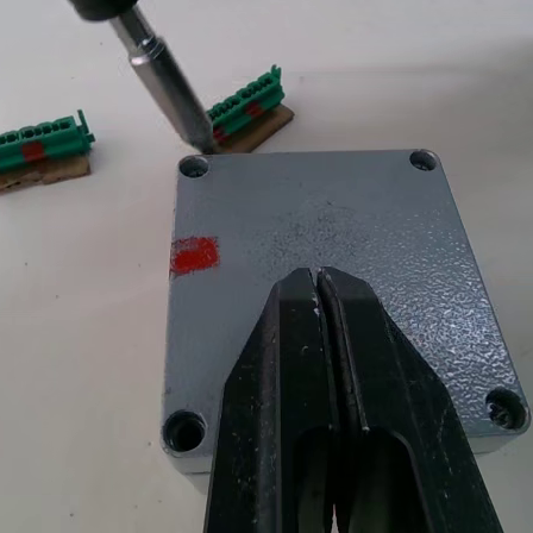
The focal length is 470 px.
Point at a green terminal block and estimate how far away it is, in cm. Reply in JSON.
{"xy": [10, 151], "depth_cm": 17.7}
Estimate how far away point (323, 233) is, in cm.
11.1
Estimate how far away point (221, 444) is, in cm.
6.1
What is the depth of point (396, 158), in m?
0.126
